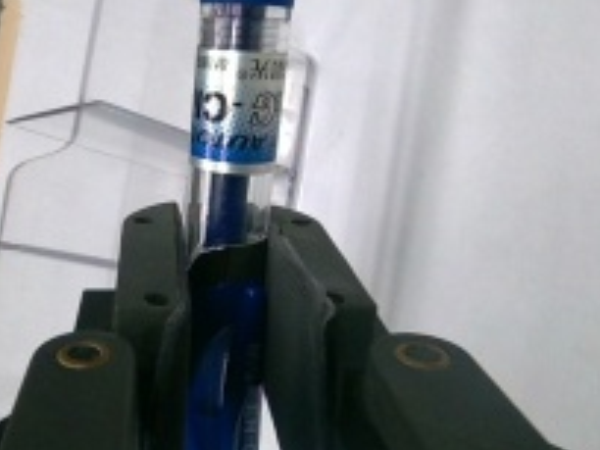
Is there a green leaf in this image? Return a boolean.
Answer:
False
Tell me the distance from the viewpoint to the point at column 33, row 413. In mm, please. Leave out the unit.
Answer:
60
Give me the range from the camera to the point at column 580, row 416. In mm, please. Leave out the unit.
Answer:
157
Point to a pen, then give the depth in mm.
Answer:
column 227, row 122, 98 mm
